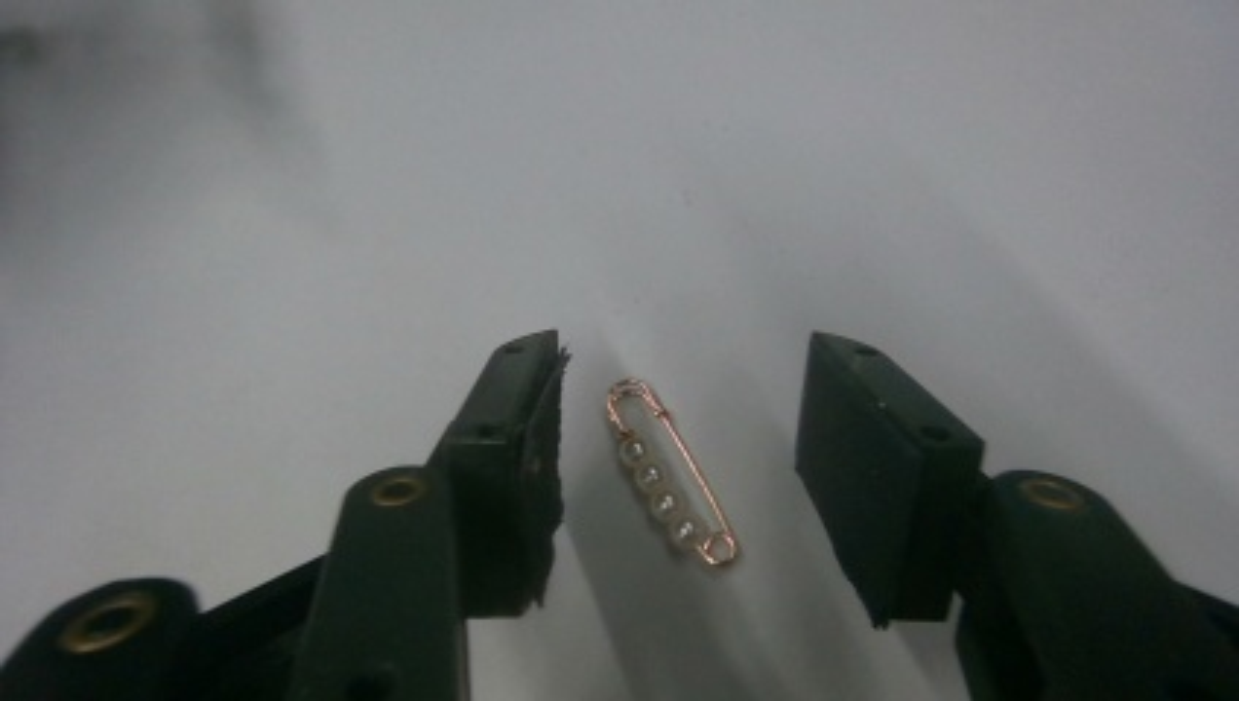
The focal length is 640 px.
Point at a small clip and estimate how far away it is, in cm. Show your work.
Pixel: (717, 544)
Edge pixels: (617, 386), (716, 565)
Size in pixels = √((716 − 617)² + (565 − 386)²) = 205 px
Actual size ≈ 3.8 cm
Depth = focal length × actual size / size in pixels = 640 × 3.8 / 205 = 11.9 cm
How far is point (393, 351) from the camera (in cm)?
13.6
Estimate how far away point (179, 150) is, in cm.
17.5
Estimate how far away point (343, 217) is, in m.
0.16
